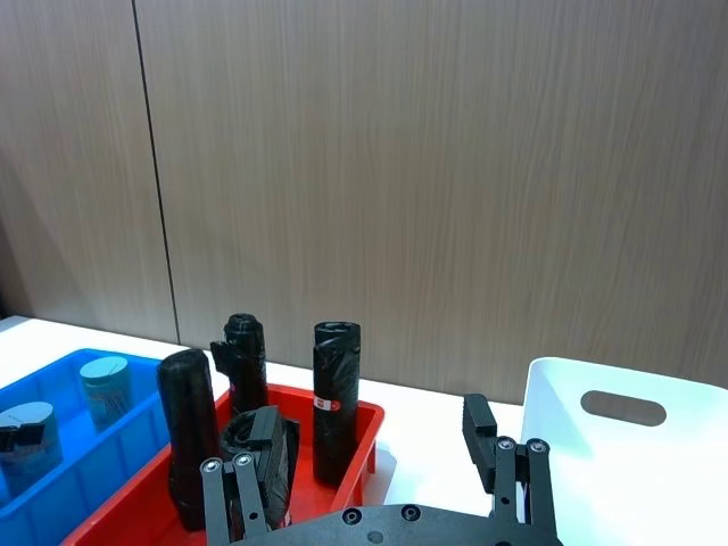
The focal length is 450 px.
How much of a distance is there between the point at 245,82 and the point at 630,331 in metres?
0.57

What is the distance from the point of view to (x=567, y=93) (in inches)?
18.55

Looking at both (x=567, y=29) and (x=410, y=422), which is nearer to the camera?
(x=567, y=29)

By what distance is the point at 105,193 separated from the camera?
699mm

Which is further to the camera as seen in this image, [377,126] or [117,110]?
[117,110]

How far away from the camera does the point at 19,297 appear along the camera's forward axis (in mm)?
826

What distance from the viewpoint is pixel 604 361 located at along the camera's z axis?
0.54m

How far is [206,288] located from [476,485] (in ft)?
1.55

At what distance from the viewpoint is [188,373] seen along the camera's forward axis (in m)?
0.36

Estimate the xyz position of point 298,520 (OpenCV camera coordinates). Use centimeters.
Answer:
(-5.9, 23.0, 41.4)

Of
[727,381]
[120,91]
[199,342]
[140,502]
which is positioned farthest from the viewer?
[199,342]

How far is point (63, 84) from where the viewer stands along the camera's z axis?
657 mm

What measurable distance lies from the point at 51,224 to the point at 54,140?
14.4cm

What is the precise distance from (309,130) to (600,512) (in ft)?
1.73

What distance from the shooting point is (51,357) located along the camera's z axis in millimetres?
701

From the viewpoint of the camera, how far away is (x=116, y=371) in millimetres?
503

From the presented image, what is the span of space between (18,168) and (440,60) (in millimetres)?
695

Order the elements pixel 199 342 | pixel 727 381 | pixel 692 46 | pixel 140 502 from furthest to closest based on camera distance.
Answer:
pixel 199 342 → pixel 727 381 → pixel 692 46 → pixel 140 502

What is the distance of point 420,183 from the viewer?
548mm

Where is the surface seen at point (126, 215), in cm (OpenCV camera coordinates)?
(-36.9, -9.1, 69.9)

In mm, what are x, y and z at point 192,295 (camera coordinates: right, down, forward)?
(-268, 34, 709)

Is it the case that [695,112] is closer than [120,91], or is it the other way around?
[695,112]

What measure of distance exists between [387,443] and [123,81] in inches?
23.86
